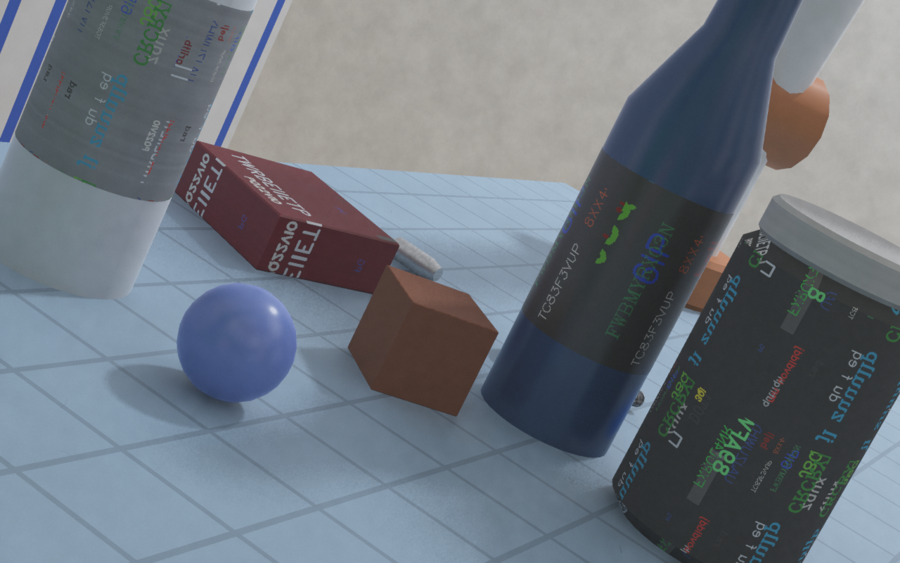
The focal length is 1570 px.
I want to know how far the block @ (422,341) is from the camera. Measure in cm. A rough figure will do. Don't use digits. sixty-one centimetres
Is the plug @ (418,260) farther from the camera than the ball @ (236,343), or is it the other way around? the plug
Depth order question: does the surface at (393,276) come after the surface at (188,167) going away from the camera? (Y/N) N
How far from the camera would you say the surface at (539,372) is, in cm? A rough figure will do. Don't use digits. sixty-four centimetres
